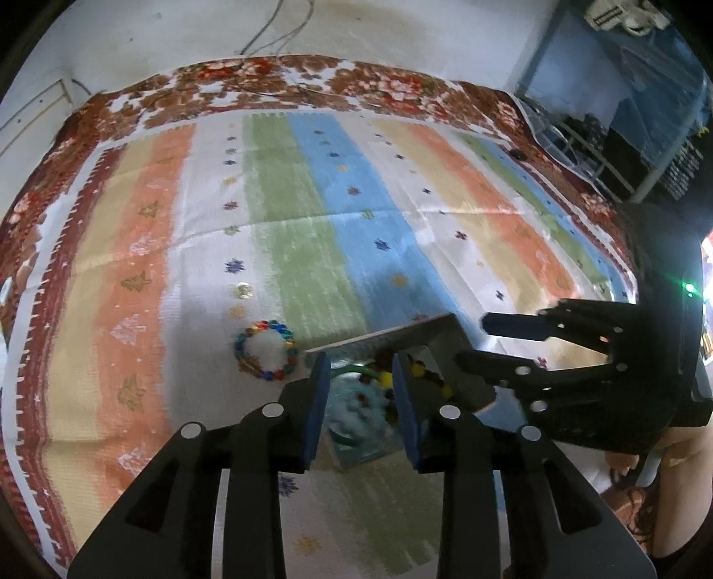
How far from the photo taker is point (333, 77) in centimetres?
73.2

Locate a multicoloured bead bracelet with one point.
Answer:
(265,355)

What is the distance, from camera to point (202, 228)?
31.5cm

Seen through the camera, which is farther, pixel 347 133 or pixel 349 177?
pixel 347 133

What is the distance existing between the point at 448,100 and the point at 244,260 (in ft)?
3.445

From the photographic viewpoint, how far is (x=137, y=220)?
29.5 centimetres

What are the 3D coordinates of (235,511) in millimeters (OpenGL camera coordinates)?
(-28, -48, -42)

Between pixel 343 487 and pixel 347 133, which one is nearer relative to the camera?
pixel 343 487

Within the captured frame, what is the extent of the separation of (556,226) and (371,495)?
0.706 m

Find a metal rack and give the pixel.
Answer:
(592, 151)

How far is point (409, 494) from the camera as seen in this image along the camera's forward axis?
195 millimetres

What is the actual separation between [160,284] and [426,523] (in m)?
0.375

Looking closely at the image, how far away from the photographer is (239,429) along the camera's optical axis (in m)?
0.069

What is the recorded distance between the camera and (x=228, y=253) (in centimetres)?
30.4

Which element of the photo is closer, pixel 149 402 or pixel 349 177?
pixel 149 402

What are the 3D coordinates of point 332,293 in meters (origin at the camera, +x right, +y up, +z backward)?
(-0.033, 0.001, -0.309)

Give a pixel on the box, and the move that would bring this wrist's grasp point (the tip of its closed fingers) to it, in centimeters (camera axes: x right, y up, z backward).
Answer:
(392, 334), offset (2.6, 0.1, -9.5)

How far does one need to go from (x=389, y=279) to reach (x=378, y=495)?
242 mm

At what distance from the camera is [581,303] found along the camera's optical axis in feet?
0.528

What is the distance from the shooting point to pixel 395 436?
226 mm
